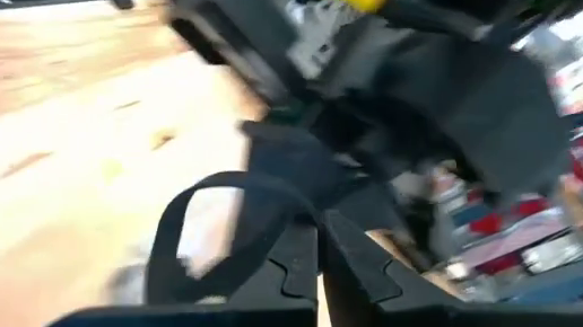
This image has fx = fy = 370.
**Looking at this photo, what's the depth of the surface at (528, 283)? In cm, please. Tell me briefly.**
Relative to the camera, the surface at (528, 283) sits at a depth of 116.9 centimetres.

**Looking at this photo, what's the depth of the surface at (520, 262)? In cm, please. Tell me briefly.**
Relative to the camera, the surface at (520, 262) sits at a depth of 290.1 centimetres.

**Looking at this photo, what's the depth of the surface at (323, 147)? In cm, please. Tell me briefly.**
Relative to the camera, the surface at (323, 147) sits at a depth of 14.4 centimetres.

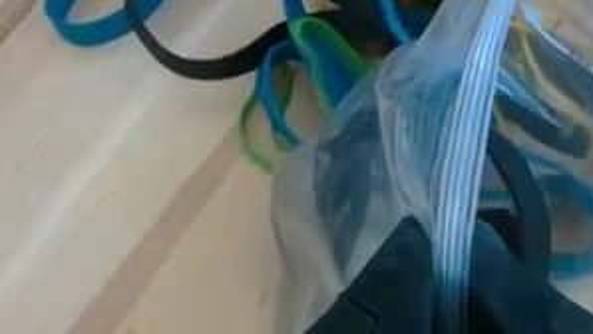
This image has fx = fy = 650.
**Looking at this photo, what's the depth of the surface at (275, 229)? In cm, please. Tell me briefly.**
Relative to the camera, the surface at (275, 229) sits at a depth of 24.8 centimetres.

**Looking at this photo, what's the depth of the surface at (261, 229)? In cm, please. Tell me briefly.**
Relative to the camera, the surface at (261, 229) sits at a depth of 25.0 centimetres.

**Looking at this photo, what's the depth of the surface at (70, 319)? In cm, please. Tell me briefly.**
Relative to the camera, the surface at (70, 319) sits at a depth of 24.5 centimetres.

